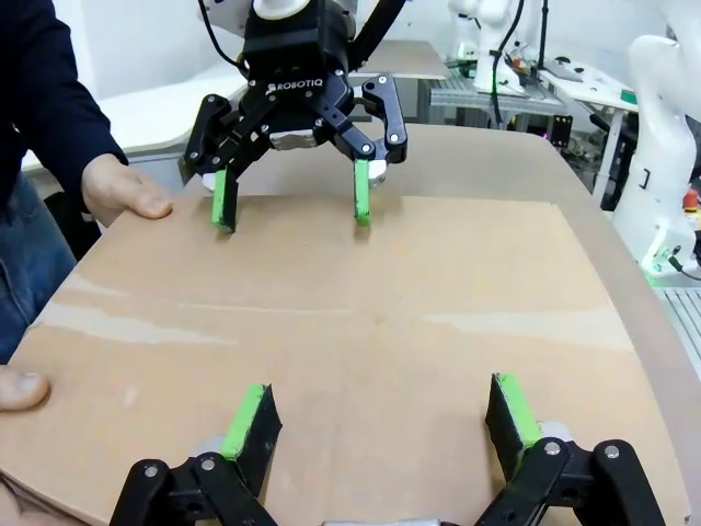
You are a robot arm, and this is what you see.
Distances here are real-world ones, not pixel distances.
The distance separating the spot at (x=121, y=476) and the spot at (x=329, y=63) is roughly 0.247m.
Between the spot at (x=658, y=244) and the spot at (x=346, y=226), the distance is 0.589m.
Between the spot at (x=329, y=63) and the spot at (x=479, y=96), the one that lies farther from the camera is the spot at (x=479, y=96).
